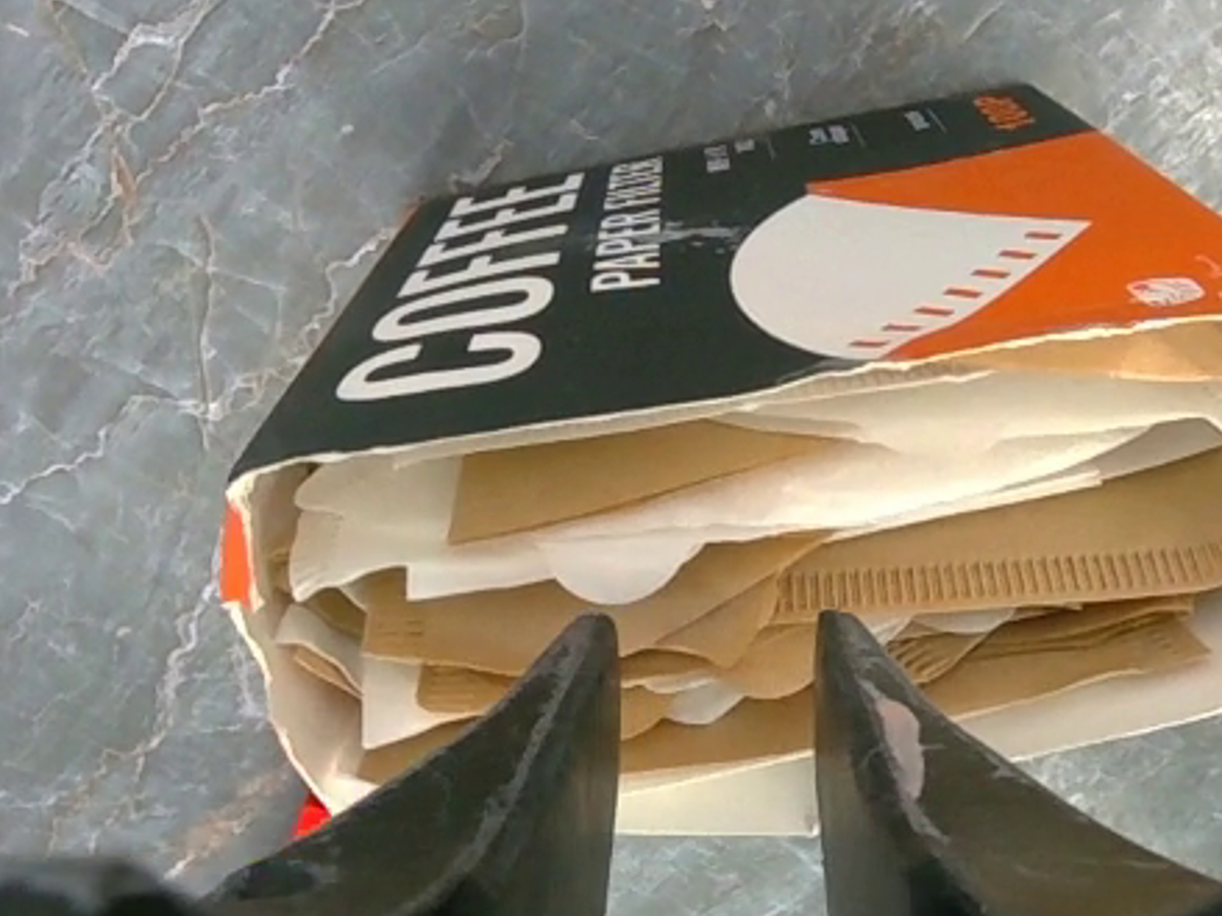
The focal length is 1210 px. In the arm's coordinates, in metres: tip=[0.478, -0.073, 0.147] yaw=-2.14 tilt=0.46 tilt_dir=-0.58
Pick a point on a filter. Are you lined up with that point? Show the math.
Filter: pixel (861, 271)
Where the gripper would land: (713, 580)
Error right in the image ~ 0.021 m
Error up in the image ~ 0.036 m
Image right, in the arm's axes = (cos(yaw), sin(yaw)) = (cos(-2.14), sin(-2.14)) = (-0.539, -0.842)
Image up, in the arm's axes = (-sin(yaw), cos(yaw)) = (0.842, -0.539)
Move = error right * image right + error up * image up = 0.021 * (-0.539, -0.842) + 0.036 * (0.842, -0.539) = (0.019, -0.037) m
New position = tip + move = (0.478, -0.073) + (0.019, -0.037) = (0.497, -0.110) m
Length of the move = sqrt(0.019**2 + (-0.037)**2) = 0.042 m
Lined up (within 0.02 m)? 0.042 >= 0.02, so no
